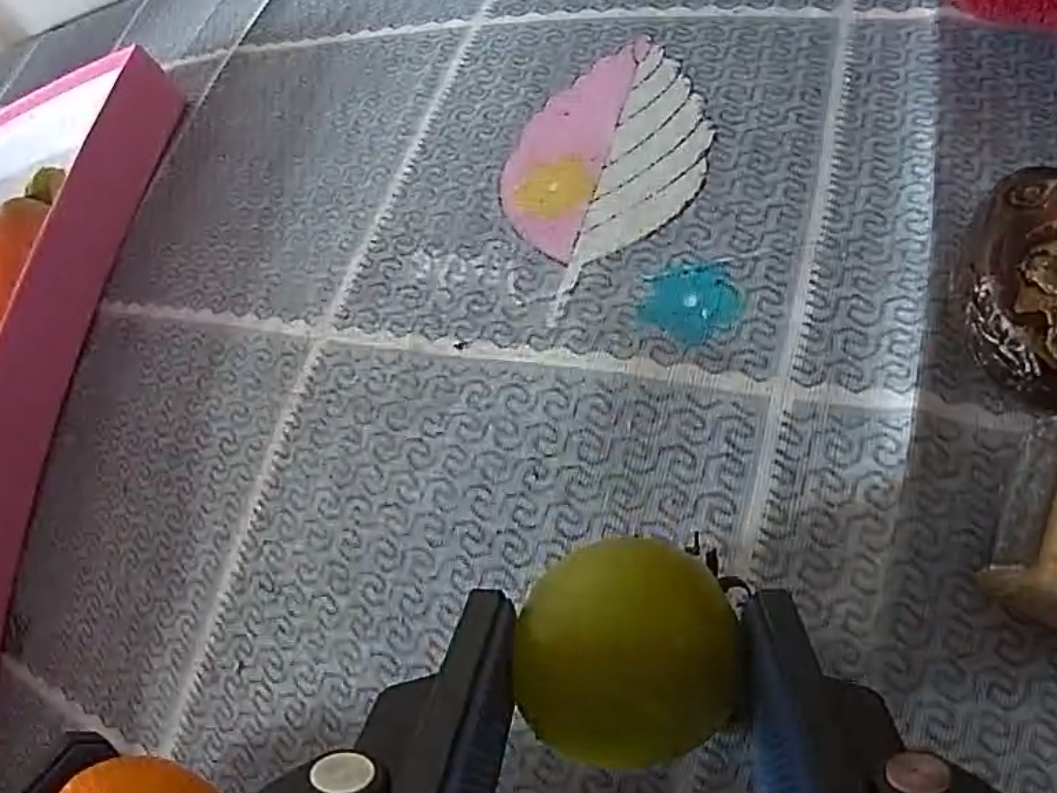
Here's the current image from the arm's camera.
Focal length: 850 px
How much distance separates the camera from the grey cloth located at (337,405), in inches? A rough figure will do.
7 in
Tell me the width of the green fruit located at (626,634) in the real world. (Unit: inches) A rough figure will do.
1 in
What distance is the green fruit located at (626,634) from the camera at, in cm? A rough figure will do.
10 cm
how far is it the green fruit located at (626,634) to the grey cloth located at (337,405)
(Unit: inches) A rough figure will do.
4 in
